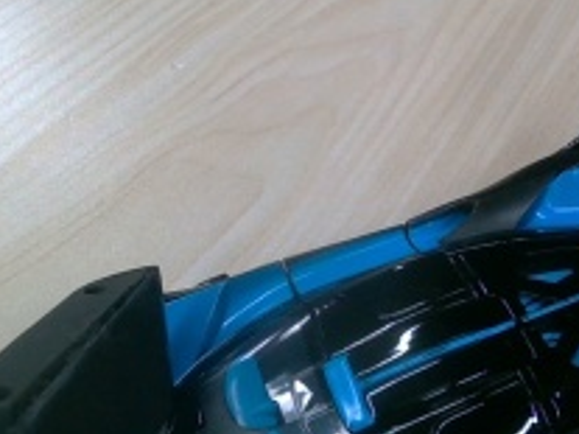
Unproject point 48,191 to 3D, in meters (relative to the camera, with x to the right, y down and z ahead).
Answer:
(-0.058, -0.006, 0.158)

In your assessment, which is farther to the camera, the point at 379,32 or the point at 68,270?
the point at 379,32

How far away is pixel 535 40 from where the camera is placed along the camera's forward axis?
7.12 inches

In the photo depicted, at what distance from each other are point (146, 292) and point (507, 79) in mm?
129

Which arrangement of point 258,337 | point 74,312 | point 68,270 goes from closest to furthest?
point 74,312 < point 258,337 < point 68,270

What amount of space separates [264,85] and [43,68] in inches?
2.48

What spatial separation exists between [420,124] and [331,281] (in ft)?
0.233

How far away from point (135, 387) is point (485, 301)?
0.175 feet

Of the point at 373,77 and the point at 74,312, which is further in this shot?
the point at 373,77

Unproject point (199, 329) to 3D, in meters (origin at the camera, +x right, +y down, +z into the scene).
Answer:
(-0.015, 0.019, 0.106)

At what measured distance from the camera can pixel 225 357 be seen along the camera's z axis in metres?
0.102

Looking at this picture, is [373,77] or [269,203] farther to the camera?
[373,77]

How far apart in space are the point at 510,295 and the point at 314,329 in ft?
0.106

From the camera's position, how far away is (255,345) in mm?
101

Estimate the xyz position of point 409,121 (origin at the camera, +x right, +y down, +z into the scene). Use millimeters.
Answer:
(33, -26, 164)

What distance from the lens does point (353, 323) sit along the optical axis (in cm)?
9.5

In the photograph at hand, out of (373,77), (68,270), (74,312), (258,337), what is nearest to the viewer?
(74,312)

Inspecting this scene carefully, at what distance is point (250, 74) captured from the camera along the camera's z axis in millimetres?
178

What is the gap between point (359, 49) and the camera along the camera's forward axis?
18.2 centimetres

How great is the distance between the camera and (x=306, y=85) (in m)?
0.175

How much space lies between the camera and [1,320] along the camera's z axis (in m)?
0.137

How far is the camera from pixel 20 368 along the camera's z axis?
6.7cm
